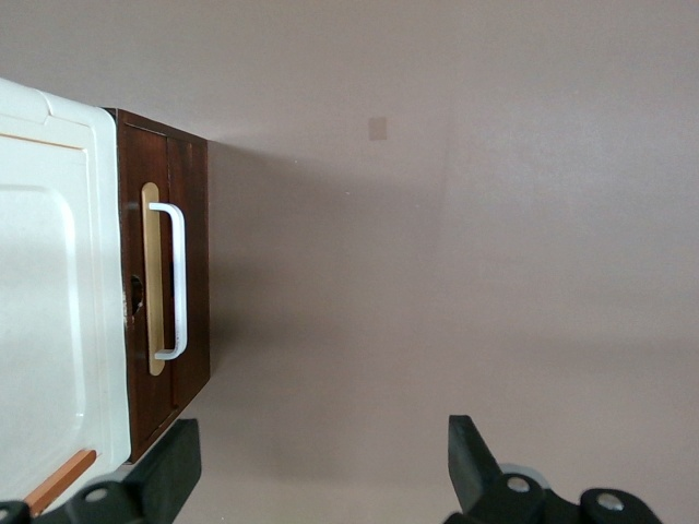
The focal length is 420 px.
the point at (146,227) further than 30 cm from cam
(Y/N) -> Y
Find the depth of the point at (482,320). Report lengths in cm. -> Around 60.2 cm.
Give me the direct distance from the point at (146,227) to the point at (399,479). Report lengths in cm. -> Approximately 51.6 cm.
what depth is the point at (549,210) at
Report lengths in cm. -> Close to 57.0 cm.
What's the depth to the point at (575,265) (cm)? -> It's roughly 58.2 cm from the lens.
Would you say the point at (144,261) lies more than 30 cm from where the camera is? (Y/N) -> Y
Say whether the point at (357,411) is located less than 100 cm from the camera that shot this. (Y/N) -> Y
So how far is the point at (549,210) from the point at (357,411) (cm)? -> It's about 39.7 cm.
